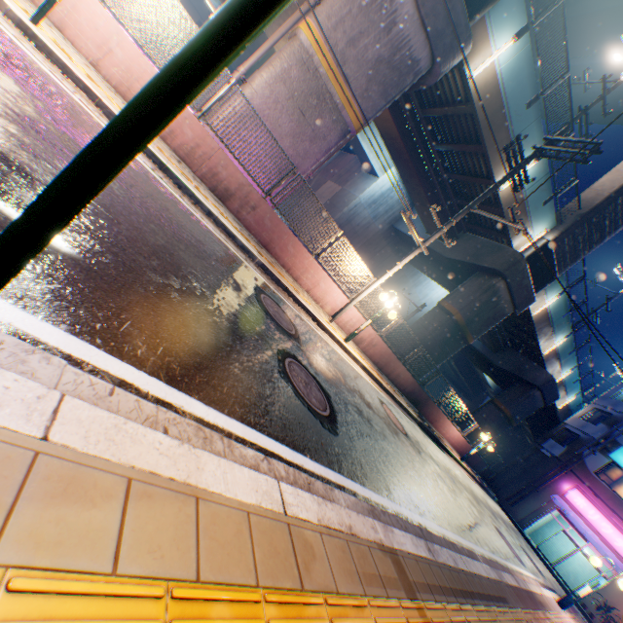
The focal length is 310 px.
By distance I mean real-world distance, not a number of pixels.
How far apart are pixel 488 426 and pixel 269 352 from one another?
2718 centimetres

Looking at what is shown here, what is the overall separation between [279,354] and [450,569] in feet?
11.0

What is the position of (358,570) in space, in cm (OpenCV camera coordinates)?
(32, 177, 213)

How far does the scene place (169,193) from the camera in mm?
5785

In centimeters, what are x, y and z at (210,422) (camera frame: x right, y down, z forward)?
(-73, 81, 225)

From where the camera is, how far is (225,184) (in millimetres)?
8508

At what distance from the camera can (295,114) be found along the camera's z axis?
9.59m

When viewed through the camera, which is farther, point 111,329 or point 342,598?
point 111,329

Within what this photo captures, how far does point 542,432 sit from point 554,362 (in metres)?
22.7

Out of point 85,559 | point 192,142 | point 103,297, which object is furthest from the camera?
point 192,142

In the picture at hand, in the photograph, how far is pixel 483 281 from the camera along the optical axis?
55.2 ft

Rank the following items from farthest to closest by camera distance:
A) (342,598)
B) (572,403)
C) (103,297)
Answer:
1. (572,403)
2. (103,297)
3. (342,598)

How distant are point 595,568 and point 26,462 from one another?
32778 mm

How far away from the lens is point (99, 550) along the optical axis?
39.6 inches

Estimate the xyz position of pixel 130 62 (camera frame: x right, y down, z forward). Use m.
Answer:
(-3.89, -5.35, 6.70)

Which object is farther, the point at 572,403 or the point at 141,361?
the point at 572,403

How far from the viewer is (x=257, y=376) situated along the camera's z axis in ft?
11.4

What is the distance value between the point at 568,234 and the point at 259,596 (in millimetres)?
20742

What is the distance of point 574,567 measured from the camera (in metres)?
23.3

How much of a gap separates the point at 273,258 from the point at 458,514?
8670 mm

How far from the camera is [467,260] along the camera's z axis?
17578 millimetres

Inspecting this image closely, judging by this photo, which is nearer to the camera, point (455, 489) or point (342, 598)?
point (342, 598)

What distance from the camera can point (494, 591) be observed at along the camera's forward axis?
4.75 meters
